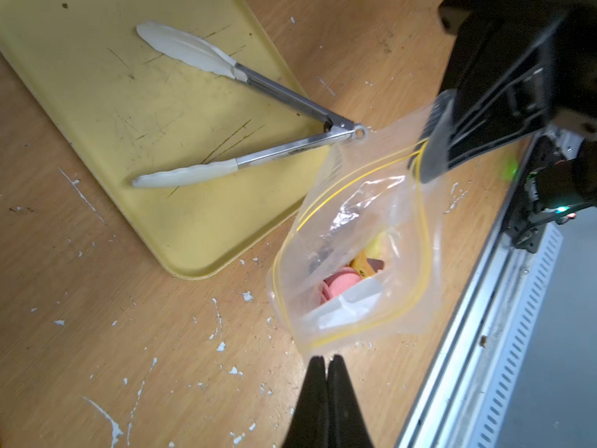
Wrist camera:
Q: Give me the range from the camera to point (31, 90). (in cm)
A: 24.7
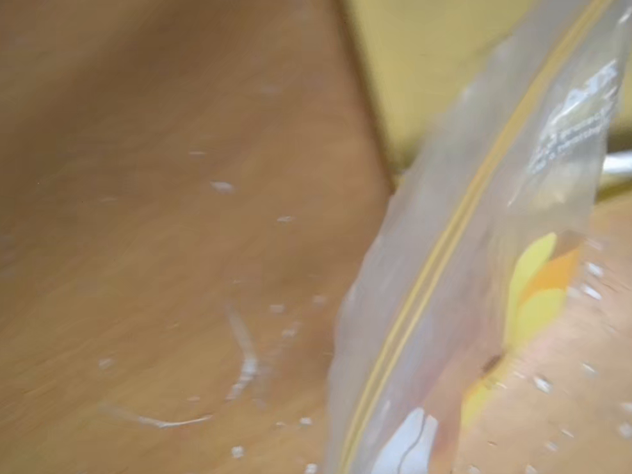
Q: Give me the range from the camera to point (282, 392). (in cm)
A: 24.8
